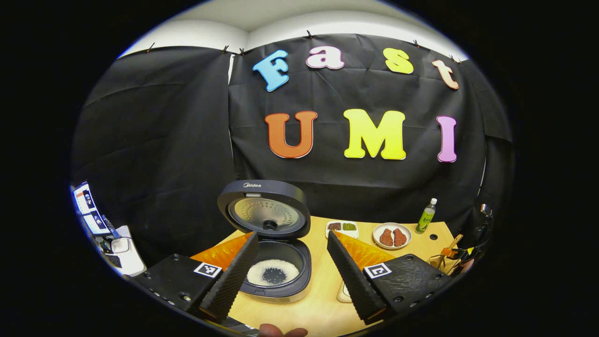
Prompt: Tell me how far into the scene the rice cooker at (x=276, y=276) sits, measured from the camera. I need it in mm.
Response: Roughly 321 mm.

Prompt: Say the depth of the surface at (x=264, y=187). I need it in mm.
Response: I'd estimate 255 mm.

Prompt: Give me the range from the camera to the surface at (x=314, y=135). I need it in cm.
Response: That's 76.2 cm.

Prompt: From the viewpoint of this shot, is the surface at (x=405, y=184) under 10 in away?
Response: nope

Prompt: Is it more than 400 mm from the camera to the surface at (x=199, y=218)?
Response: yep

